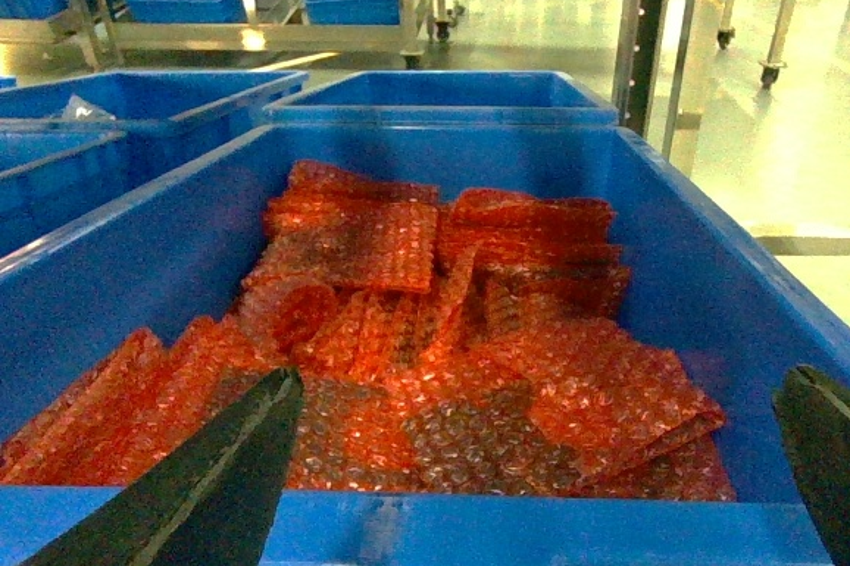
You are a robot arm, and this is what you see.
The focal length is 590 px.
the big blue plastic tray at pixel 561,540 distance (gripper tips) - 2.0 in
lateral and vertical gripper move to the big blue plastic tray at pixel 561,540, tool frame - 0.4 in to the right, then 2.0 in down
